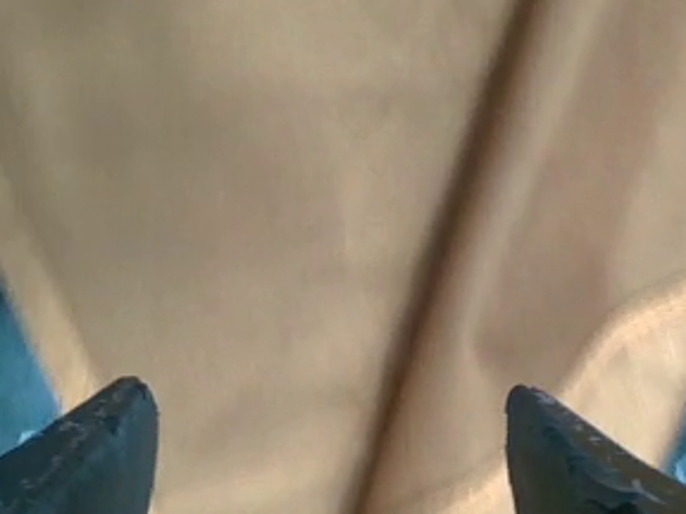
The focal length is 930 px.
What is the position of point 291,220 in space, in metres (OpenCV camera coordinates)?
(-0.010, -0.007, 0.186)

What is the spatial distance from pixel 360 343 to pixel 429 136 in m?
0.05

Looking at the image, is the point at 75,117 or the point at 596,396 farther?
the point at 596,396

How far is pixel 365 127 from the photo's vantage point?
0.19 m

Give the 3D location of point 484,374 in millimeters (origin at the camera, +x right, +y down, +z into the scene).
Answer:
(34, 28, 221)

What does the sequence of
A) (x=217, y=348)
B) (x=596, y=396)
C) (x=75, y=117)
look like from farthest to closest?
(x=596, y=396) > (x=217, y=348) > (x=75, y=117)

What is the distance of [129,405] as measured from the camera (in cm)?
13.0

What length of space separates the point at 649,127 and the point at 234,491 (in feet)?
0.41

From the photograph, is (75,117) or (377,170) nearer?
(75,117)

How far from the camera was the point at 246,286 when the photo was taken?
7.37 inches

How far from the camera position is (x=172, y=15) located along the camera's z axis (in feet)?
0.54

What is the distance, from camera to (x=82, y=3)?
15.7 centimetres

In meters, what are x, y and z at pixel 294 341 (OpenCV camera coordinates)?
(-0.010, 0.018, 0.196)

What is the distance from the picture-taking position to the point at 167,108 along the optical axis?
169mm

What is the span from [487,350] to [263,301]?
0.06m

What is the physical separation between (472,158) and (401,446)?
0.07m

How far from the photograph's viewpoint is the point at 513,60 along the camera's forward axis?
195 mm

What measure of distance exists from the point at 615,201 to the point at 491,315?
1.59 inches

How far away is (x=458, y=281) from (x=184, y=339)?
63mm

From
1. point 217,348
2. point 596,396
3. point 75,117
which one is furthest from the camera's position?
point 596,396

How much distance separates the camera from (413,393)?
21.3 centimetres

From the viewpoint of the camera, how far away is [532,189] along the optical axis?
0.684 feet

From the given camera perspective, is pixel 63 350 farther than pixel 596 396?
No
